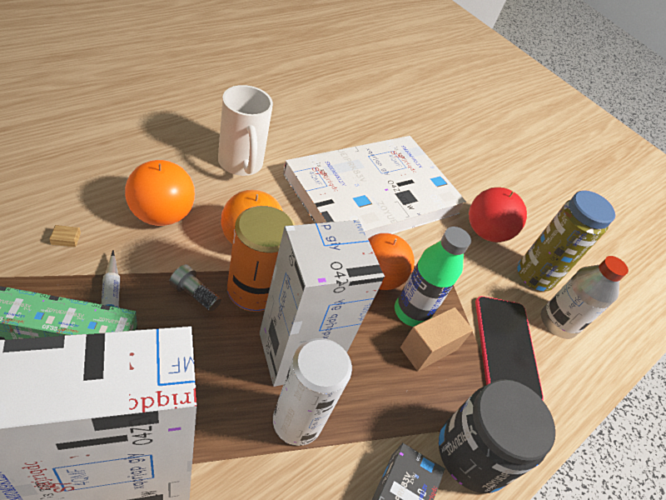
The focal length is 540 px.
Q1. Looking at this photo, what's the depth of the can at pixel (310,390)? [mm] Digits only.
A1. 454

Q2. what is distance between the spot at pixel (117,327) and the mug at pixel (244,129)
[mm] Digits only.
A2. 315

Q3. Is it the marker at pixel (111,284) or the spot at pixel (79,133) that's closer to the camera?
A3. marker at pixel (111,284)

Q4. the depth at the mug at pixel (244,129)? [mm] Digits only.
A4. 722

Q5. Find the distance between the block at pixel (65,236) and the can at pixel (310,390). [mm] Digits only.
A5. 375

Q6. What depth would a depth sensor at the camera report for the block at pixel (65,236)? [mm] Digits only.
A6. 636

